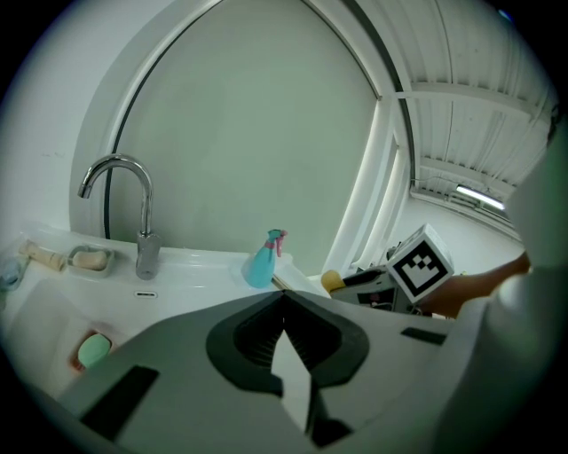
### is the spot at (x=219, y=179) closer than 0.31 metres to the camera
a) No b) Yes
a) No

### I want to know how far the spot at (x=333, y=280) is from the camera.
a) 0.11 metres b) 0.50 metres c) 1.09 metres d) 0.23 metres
d) 0.23 metres

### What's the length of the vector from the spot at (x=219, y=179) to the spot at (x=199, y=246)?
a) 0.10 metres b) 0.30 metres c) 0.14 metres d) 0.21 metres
b) 0.30 metres

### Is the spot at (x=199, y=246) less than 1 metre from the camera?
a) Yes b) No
a) Yes

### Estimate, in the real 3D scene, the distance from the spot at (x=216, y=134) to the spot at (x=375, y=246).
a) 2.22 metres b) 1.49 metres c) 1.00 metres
a) 2.22 metres

